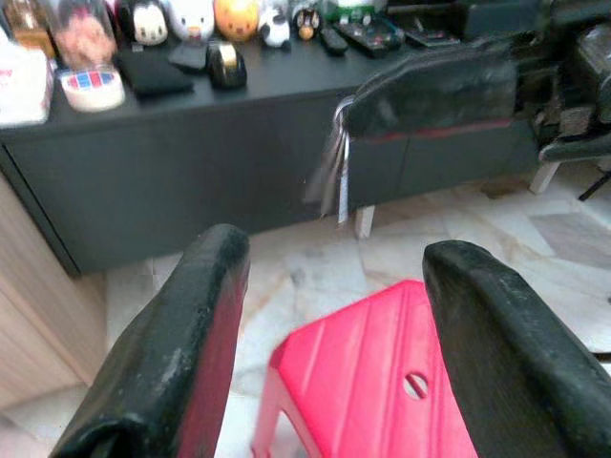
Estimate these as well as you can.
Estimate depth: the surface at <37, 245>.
68.7 cm.
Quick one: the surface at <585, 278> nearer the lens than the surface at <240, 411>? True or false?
False.
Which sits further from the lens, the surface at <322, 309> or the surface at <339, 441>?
The surface at <322, 309>.
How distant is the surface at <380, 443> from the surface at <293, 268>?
76.0 cm.
